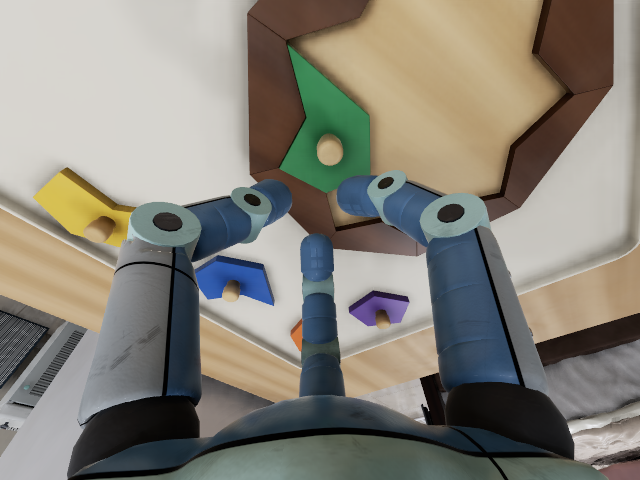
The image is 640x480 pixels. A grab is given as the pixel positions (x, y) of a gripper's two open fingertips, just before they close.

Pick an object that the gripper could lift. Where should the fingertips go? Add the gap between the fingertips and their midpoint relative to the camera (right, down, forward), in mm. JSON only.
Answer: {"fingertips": [[226, 263], [238, 304]], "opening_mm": 59, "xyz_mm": [-81, 43, 250]}

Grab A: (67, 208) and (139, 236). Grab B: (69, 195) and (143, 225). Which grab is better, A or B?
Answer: A

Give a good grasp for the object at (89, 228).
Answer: [[77, 208], [129, 239]]

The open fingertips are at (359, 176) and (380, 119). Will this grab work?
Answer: No

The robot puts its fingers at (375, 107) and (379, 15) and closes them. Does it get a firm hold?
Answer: No

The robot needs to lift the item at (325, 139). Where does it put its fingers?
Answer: [[298, 143], [358, 145]]

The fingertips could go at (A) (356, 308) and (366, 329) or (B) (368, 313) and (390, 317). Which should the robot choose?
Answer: B

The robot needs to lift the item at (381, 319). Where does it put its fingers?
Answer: [[367, 315], [395, 313]]

